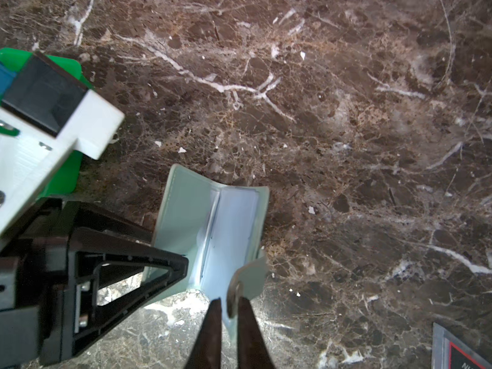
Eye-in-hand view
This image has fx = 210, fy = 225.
L/R offset to the pale sage-green card holder at pixel (216,224) from the tips (centimetres)? Format: JSON Use signs: + is right.
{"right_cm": -0.9}
What forward advance puts the fingertips level with the pale sage-green card holder at pixel (216,224) (centimetres)? Format: JSON
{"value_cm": 10.3}
